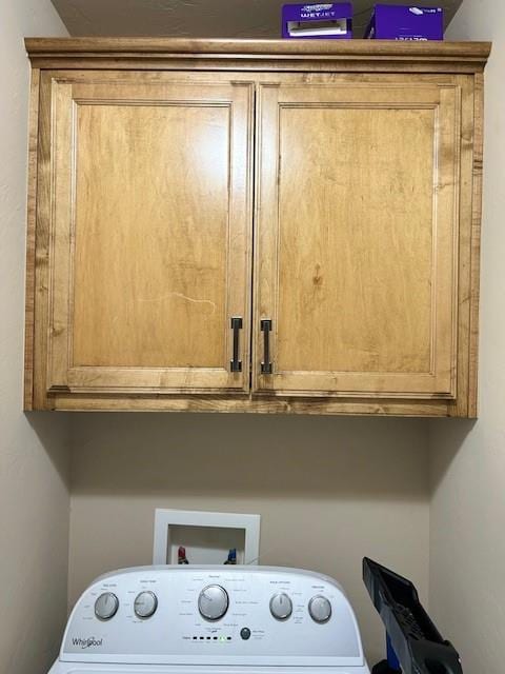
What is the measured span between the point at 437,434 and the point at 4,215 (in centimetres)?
121

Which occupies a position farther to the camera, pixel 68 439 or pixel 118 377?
pixel 68 439

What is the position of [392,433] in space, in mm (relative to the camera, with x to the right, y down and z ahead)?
(408, 280, 1644)

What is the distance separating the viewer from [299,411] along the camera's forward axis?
4.26 feet

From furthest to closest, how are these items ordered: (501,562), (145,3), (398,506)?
(398,506) > (145,3) > (501,562)

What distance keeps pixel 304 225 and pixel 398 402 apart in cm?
45

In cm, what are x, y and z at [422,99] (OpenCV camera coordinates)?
(38, -53, 127)

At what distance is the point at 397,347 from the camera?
4.19ft

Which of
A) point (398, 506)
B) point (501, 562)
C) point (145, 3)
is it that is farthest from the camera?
point (398, 506)

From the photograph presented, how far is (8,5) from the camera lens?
1174 mm

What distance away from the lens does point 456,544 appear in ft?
4.59

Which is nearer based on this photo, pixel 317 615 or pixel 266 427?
pixel 317 615

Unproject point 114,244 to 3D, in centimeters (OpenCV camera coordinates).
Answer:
(-31, -21, 128)

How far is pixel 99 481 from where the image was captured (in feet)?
5.41

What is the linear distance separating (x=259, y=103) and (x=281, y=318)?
1.60 ft

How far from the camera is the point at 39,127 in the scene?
1.28 meters

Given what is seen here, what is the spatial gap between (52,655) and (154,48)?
1.53 metres

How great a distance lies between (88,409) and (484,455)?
34.8 inches

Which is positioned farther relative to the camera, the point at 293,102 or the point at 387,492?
the point at 387,492

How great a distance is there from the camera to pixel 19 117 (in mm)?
1239

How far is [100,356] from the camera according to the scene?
50.5 inches

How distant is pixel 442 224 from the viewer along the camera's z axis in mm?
1270

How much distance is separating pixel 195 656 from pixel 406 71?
4.46ft
